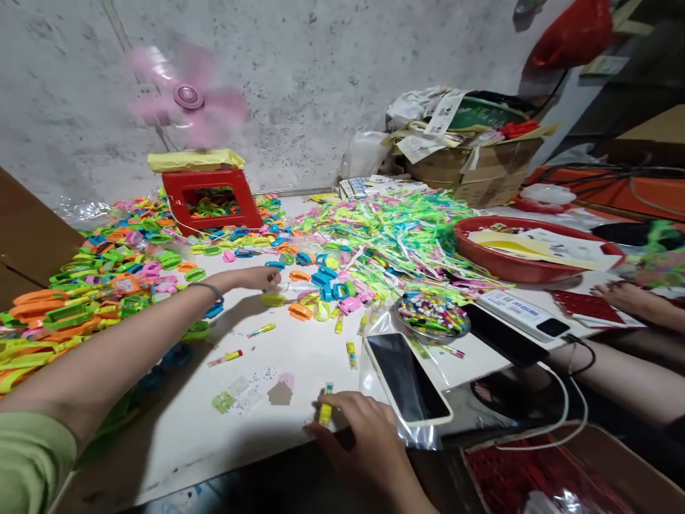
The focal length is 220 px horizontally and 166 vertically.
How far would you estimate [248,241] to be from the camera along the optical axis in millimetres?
711

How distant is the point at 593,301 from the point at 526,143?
791mm

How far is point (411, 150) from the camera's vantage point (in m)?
0.96

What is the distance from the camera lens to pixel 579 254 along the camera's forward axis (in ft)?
2.15

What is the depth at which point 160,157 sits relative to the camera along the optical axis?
0.58 m

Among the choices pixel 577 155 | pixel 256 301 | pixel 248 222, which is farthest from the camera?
pixel 577 155

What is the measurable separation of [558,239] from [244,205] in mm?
968

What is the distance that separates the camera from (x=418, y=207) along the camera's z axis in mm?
860

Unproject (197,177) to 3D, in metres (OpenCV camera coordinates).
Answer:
(-0.457, -0.332, 0.616)

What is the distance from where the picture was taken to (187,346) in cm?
38.5

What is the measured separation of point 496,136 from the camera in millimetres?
898

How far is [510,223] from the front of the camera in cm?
81.3

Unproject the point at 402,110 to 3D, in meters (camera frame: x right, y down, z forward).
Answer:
(0.242, -0.835, 0.992)

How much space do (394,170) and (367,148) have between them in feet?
0.67

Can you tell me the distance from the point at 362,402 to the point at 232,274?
0.29 meters

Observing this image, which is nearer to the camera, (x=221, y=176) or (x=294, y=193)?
(x=221, y=176)

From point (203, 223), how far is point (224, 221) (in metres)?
0.07

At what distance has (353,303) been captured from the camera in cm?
53.2

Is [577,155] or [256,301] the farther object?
[577,155]

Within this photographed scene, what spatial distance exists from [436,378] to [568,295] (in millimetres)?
464

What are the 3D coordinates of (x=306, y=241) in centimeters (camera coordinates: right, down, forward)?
(-12.7, -6.9, 73.3)

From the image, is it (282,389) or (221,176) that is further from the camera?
(221,176)

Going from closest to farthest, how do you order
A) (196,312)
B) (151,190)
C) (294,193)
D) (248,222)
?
(196,312) < (248,222) < (151,190) < (294,193)
